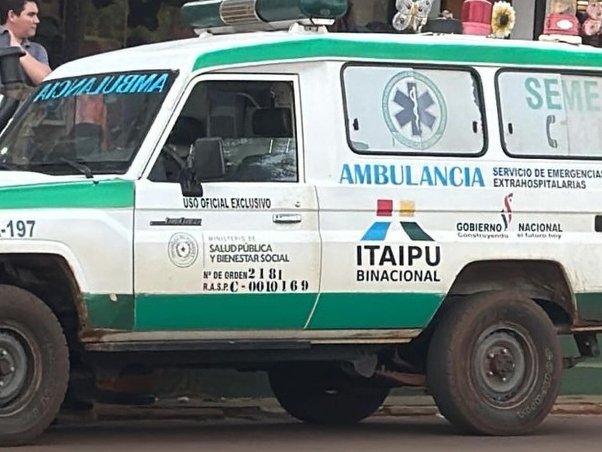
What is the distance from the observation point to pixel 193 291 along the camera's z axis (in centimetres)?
920

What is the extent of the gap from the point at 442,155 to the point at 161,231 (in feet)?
5.89

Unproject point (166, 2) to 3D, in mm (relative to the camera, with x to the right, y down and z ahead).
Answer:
(-1114, -1848, 14484)

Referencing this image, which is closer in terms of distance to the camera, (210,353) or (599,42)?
(210,353)

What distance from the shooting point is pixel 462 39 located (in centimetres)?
1027

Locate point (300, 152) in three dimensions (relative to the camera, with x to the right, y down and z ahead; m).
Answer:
(0.00, -0.41, 9.63)

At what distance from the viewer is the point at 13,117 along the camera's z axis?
33.1 ft

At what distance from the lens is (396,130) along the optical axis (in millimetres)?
9868

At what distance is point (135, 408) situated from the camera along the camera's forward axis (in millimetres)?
11398

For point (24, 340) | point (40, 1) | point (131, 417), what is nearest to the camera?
point (24, 340)

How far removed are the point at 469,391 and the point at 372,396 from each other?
1.19 meters

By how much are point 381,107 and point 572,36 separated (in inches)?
63.1

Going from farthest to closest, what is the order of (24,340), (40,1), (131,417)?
1. (40,1)
2. (131,417)
3. (24,340)

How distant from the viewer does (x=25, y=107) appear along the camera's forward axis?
33.2 ft

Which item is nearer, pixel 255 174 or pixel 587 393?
pixel 255 174

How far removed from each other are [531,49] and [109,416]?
354 centimetres

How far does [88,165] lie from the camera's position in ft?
30.8

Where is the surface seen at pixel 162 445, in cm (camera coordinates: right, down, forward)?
(-76, 119, 953)

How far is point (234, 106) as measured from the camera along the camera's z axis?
379 inches

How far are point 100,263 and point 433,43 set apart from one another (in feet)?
8.07

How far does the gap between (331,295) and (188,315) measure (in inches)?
33.2

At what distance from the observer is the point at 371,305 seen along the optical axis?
9735mm

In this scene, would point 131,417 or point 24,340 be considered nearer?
point 24,340
